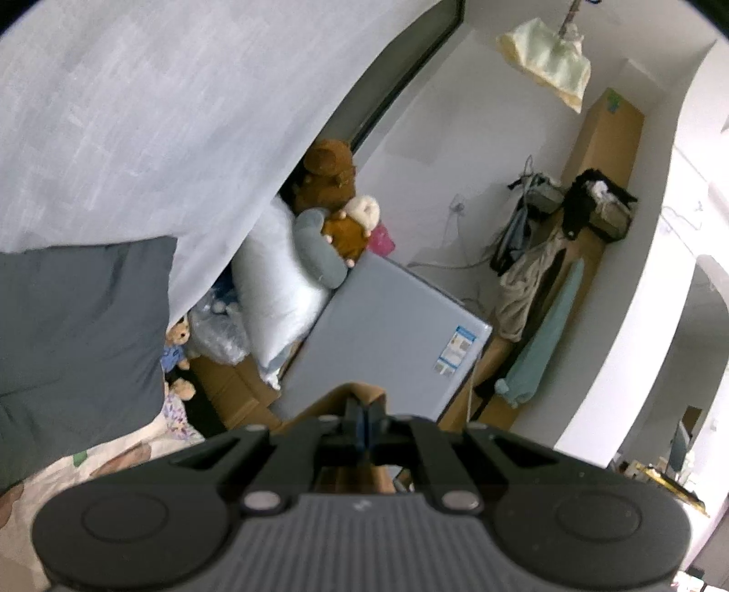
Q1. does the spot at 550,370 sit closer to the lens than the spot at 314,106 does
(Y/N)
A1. N

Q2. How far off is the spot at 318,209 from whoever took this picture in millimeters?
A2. about 984 mm

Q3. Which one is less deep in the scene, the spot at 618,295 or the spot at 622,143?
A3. the spot at 618,295

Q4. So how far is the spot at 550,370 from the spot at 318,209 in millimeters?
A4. about 962 mm

